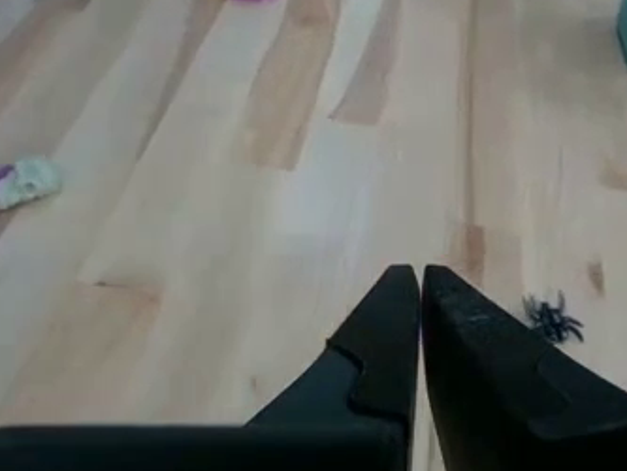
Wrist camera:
the surface at [528, 162] camera depth: 0.36 m
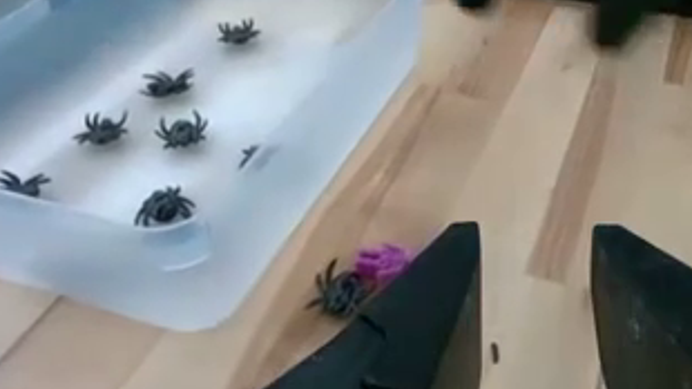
the surface at [139, 72] camera depth: 0.47 m
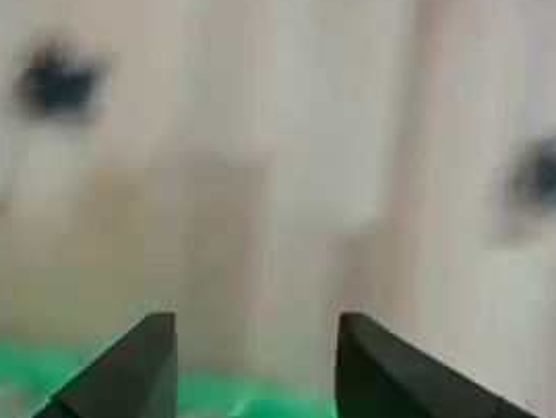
the surface at [447, 193] camera depth: 0.25 m
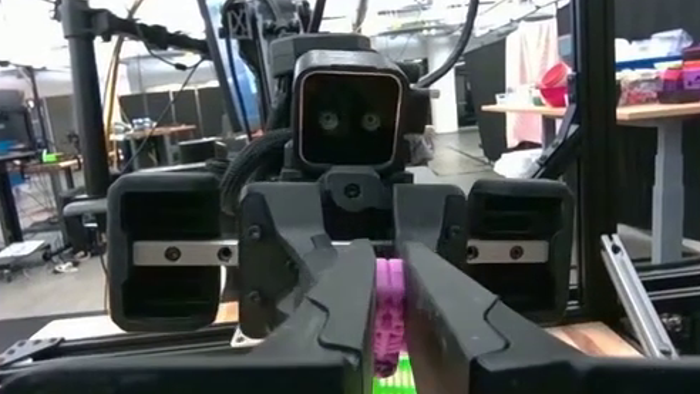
the surface at [16, 359] camera depth: 0.56 m
